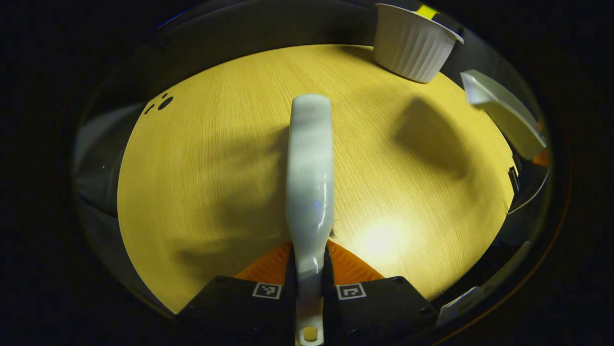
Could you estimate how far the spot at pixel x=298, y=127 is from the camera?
133mm
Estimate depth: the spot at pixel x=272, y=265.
93mm
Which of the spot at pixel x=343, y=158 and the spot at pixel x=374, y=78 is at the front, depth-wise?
the spot at pixel x=343, y=158
